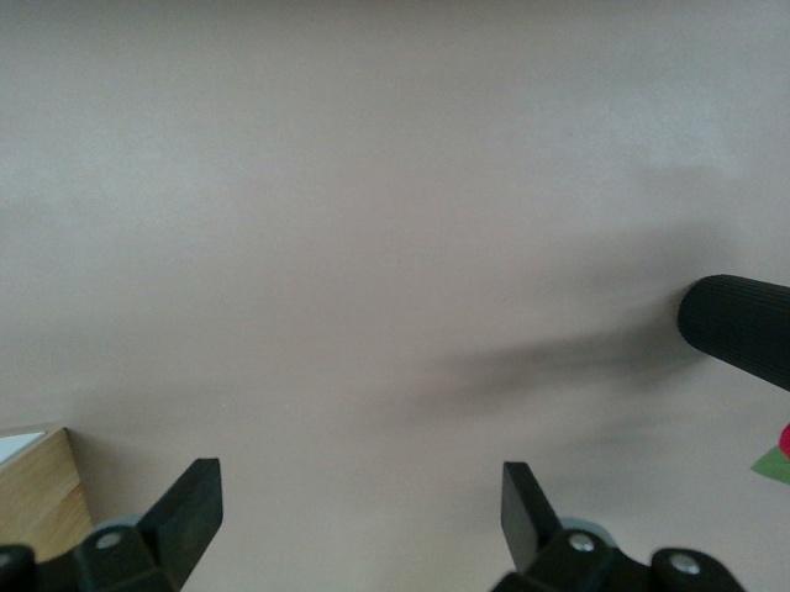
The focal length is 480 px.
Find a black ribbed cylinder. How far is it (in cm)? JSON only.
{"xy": [733, 317], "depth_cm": 46.9}
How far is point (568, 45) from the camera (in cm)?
51.0
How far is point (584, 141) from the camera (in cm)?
52.9
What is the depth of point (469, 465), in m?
0.601
